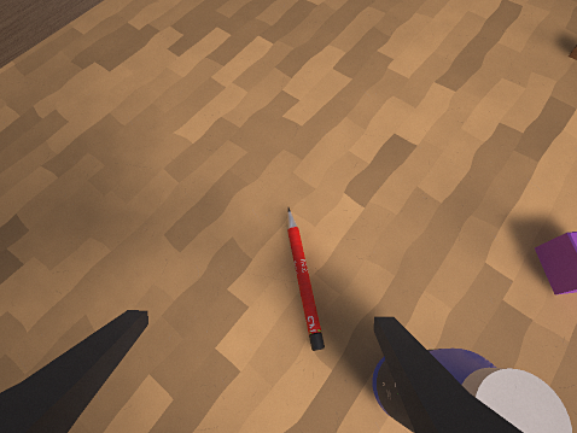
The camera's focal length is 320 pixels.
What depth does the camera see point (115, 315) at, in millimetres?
Depth: 260 millimetres.
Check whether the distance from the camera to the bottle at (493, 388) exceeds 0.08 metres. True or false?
True
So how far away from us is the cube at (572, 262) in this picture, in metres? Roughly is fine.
About 0.23 metres.
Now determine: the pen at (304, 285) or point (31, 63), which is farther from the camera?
Point (31, 63) is the farther one.
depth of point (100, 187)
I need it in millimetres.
Estimated at 308 millimetres.
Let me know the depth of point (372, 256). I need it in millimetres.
Depth: 270 millimetres.
